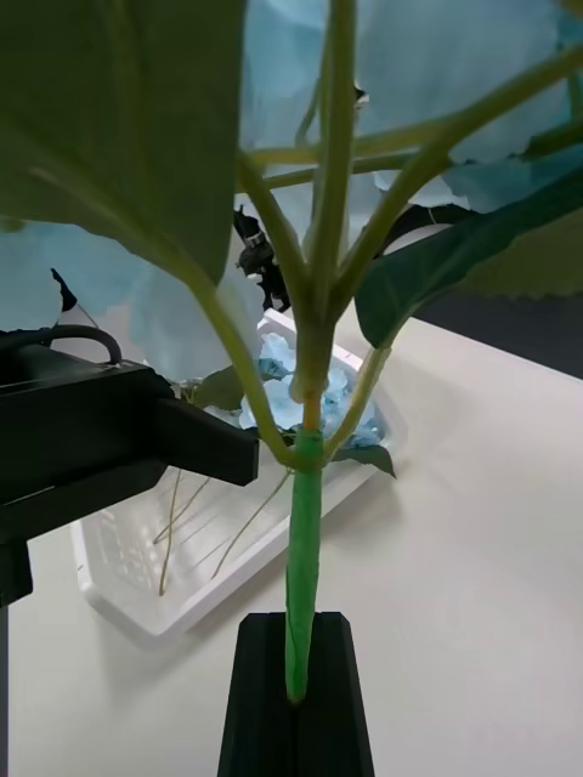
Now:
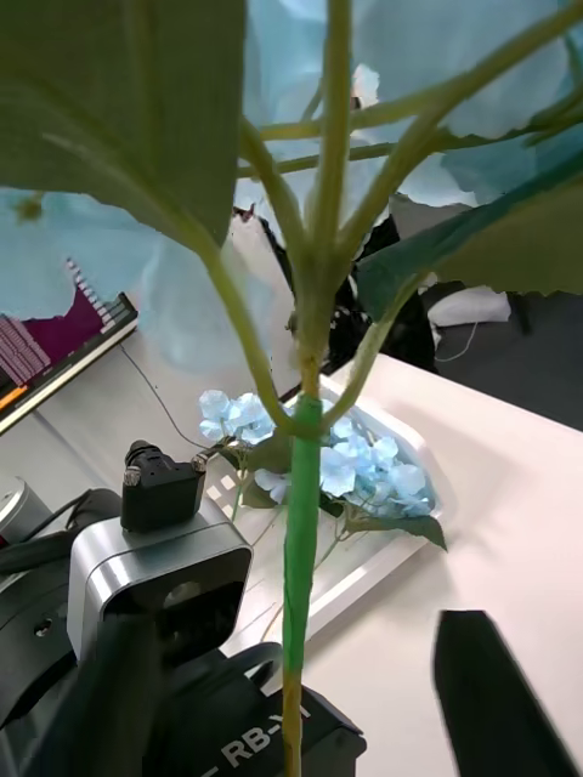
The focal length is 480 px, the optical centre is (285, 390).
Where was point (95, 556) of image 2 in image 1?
out of view
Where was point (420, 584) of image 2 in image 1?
[370, 512]
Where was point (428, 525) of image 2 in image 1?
[376, 453]
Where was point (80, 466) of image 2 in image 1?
hidden
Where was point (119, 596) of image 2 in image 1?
out of view
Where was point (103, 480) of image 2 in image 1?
hidden
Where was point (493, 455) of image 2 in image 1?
[443, 386]
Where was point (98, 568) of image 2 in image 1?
out of view
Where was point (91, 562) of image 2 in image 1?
out of view
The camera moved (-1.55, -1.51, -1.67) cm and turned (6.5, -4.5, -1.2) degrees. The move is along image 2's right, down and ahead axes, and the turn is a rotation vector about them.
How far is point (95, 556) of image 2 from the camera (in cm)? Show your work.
Same point in image 1: out of view, so can't triangulate
Depth ≈ 11.2 cm
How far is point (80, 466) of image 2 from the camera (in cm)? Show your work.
Same point in image 1: hidden, so can't triangulate
Depth ≈ 214.8 cm
